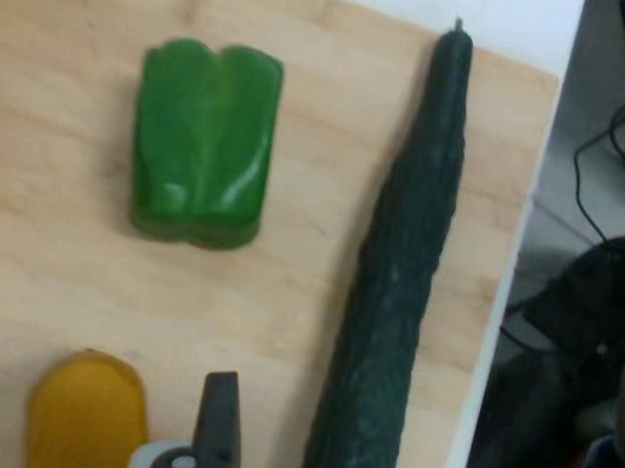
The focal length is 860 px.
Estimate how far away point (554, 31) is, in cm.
45.8
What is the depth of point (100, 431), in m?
0.317
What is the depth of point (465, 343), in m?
0.397
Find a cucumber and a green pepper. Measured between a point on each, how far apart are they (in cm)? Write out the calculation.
Cucumber: at (392, 324), depth: about 36.1 cm
Green pepper: at (202, 143), depth: about 34.6 cm
Offset across the image: about 10.7 cm
Depth offset = 36.1 - 34.6 = 1.5 cm
Distance = sqrt(offset across the image^2 + depth offset^2) = sqrt(10.7^2 + 1.5^2) = 10.8 cm
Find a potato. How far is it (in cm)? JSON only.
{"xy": [84, 413], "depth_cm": 31.8}
